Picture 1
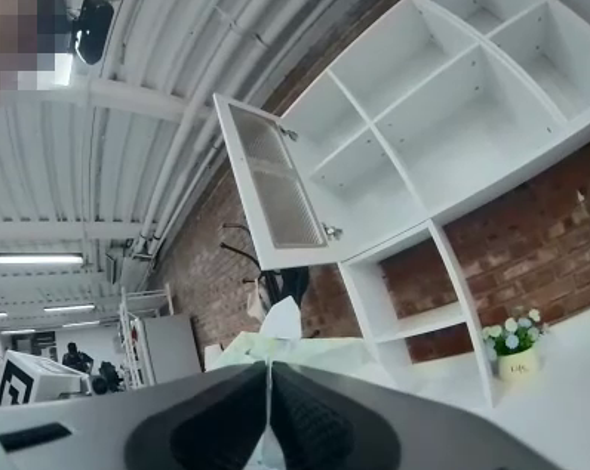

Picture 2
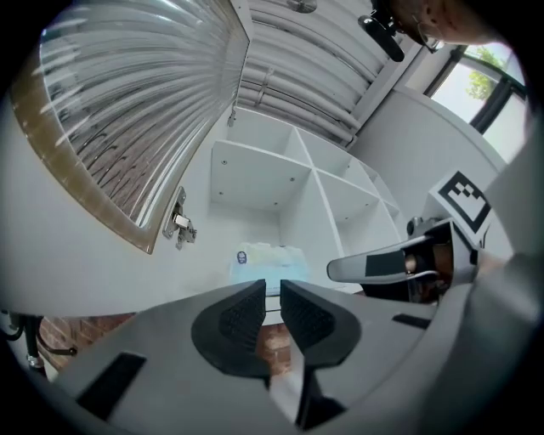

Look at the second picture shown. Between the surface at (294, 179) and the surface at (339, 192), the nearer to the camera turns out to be the surface at (294, 179).
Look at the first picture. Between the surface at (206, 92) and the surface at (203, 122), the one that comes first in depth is the surface at (206, 92).
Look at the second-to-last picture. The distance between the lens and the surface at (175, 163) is 168 centimetres.
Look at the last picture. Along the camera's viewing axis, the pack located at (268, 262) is 19 centimetres out.
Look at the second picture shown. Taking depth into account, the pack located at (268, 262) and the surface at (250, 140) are 58 centimetres apart.
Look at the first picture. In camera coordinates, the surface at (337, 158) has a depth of 75 centimetres.
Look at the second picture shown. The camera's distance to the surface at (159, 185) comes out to 9 centimetres.
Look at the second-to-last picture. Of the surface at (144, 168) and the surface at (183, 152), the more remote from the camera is the surface at (144, 168).
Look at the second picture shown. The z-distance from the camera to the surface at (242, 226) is 45 centimetres.
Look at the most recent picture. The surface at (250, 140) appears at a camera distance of 56 centimetres.
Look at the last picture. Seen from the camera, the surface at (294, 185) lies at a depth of 41 centimetres.
